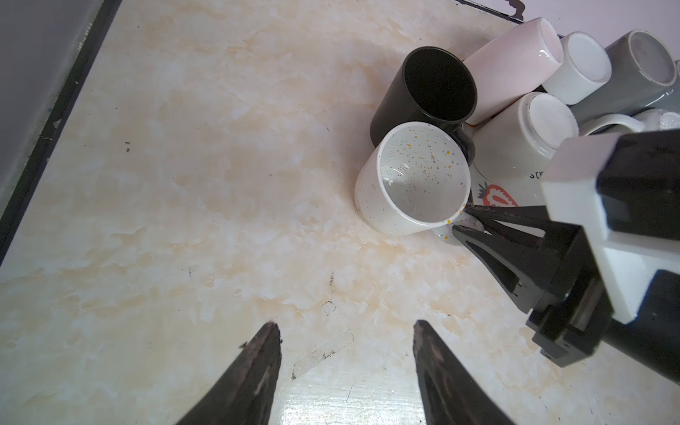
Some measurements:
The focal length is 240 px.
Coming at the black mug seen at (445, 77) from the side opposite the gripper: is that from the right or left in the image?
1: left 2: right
2
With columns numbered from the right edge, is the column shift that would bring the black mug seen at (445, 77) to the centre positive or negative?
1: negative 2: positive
2
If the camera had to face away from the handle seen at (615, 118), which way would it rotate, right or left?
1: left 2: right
1
